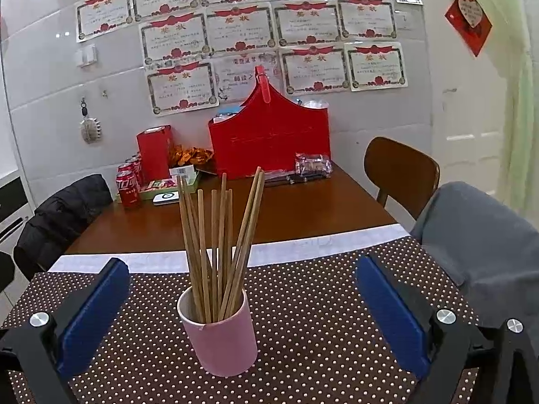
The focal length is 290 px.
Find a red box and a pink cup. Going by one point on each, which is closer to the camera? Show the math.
Red box: at (155, 141), depth ≈ 101.6 cm
Pink cup: at (225, 346), depth ≈ 28.4 cm
Compare the depths: 28.4 < 101.6
Answer: pink cup
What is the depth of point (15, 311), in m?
0.402
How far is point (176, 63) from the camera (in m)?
1.056
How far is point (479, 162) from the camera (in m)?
1.308
